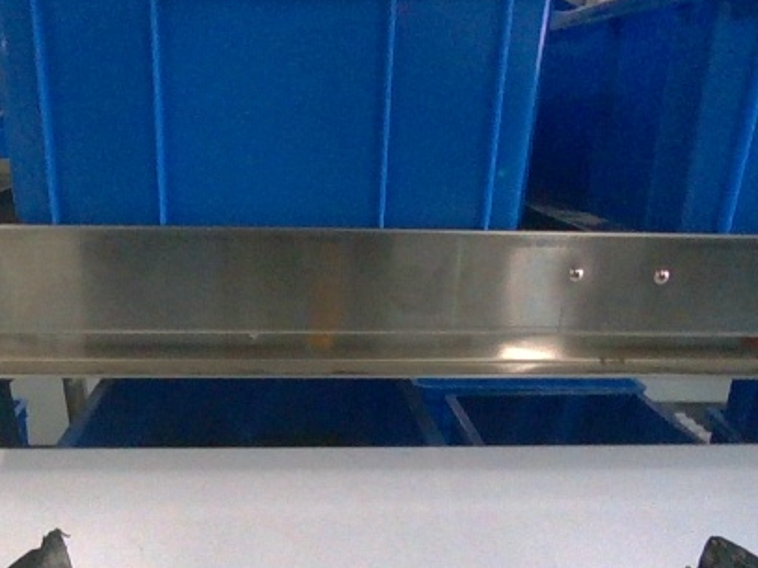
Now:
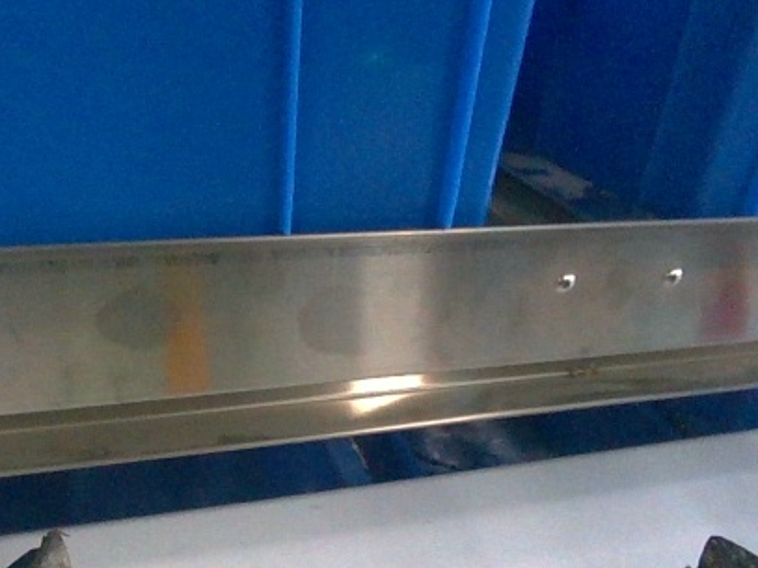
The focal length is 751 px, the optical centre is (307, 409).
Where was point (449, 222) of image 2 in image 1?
[488, 226]
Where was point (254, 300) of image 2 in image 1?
[361, 270]
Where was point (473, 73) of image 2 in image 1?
[499, 132]
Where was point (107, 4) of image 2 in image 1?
[287, 95]
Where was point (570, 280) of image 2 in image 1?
[580, 273]
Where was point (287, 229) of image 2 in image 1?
[381, 225]
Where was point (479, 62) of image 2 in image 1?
[502, 125]
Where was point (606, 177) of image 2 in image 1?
[626, 218]
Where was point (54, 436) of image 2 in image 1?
[232, 356]
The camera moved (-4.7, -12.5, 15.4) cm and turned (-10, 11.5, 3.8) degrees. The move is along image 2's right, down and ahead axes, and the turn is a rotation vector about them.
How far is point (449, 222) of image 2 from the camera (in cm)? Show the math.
Same point in image 1: (488, 226)
Lens distortion: small
Corrected for the turn = (488, 226) rotated by (10, -11.5, -3.8) degrees = (323, 79)
Parallax in y = 79 - 222 = -143 px
Pixels from centre = 79 - 409 = -330 px
Depth = (focal length * move down - pixels from centre * move ahead) / parallax = (751 * (-12.5) - (-330) * 15.4) / (-143) = (-9387.5 - (-5082)) / (-143) = -4305.5 / (-143) = 30.1 cm
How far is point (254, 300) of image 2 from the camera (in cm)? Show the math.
Same point in image 1: (361, 270)
Lens distortion: small
Corrected for the turn = (361, 270) rotated by (10, -11.5, -3.8) degrees = (194, 128)
Parallax in y = 128 - 300 = -172 px
Pixels from centre = 128 - 409 = -281 px
Depth = (focal length * move down - pixels from centre * move ahead) / parallax = (751 * (-12.5) - (-281) * 15.4) / (-172) = (-9387.5 - (-4327.4)) / (-172) = -5060.1 / (-172) = 29.4 cm
